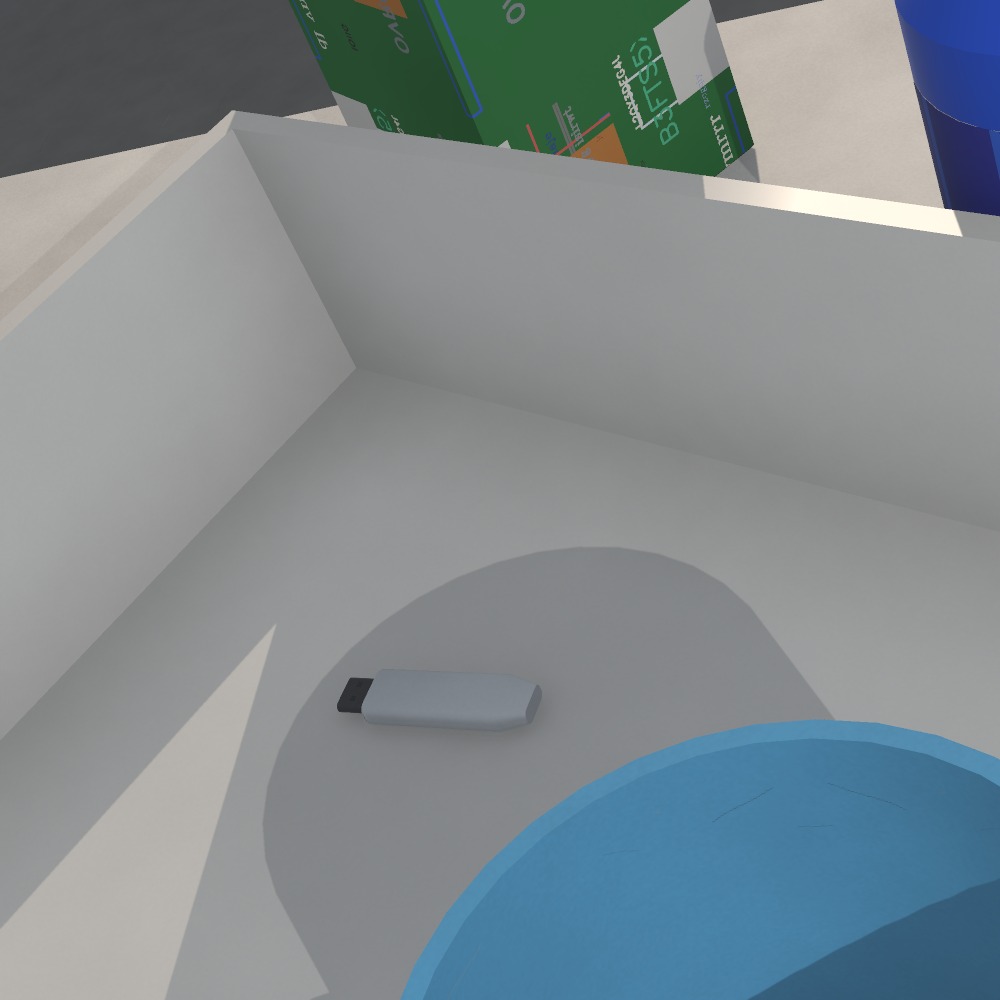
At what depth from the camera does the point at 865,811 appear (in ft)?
0.802

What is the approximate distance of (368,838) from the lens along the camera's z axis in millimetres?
362

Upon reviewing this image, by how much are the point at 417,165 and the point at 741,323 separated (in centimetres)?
7.8

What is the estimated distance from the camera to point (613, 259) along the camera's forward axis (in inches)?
14.83

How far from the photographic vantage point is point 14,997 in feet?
1.196

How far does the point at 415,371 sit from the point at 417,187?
0.219ft

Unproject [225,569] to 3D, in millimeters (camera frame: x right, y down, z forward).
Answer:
(-62, 16, 436)

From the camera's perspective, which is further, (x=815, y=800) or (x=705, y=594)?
(x=705, y=594)

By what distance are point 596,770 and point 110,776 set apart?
0.357 feet

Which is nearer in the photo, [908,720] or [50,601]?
[908,720]

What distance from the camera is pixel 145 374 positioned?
1.403ft

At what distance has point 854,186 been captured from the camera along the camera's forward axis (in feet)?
1.519

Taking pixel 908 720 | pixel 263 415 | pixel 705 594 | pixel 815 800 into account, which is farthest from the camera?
pixel 263 415

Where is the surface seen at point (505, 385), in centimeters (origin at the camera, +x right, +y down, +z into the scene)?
(0.1, -2.6, 43.7)

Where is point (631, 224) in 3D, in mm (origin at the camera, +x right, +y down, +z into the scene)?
(25, -52, 365)

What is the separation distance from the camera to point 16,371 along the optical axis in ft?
1.321

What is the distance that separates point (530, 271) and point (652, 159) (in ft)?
0.287

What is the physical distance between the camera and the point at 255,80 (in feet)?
7.761

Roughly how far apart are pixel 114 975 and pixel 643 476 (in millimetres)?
148

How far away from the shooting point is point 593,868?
0.813 ft

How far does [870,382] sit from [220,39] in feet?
7.381

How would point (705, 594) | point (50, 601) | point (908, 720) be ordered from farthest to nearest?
point (50, 601) > point (705, 594) > point (908, 720)
